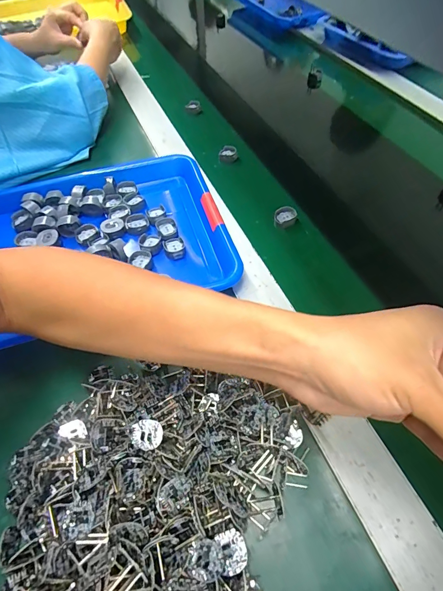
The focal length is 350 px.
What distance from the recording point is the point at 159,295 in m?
0.240

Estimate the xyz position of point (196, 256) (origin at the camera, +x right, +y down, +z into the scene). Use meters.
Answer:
(-0.030, -0.047, 0.416)

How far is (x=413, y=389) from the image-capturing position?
0.167 m

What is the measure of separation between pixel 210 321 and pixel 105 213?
301mm

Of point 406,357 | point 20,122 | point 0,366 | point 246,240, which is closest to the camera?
point 406,357

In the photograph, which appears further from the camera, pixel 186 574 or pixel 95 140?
pixel 95 140

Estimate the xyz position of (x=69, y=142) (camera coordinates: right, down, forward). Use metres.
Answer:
(-0.233, -0.234, 0.537)

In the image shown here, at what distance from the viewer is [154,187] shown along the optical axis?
50.2cm

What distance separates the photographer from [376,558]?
0.246m

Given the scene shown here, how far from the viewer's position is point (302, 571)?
0.242 m

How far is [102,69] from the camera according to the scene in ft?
2.160

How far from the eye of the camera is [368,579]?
0.784 ft

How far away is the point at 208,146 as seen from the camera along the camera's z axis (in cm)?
57.9

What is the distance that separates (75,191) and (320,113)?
1071 millimetres

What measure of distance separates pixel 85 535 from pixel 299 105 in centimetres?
136.5

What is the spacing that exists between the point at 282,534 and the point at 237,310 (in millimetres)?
174

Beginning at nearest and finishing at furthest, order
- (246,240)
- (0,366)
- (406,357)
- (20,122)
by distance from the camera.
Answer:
1. (406,357)
2. (0,366)
3. (246,240)
4. (20,122)

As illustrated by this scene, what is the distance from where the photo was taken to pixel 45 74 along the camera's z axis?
0.500 metres

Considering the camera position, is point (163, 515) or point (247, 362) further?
point (163, 515)

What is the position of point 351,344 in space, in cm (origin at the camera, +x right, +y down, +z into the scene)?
(7.0, 2.6, 18.8)

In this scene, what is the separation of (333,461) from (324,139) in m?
1.272

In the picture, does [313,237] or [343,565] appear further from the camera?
[313,237]

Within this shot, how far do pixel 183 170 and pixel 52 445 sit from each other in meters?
0.380
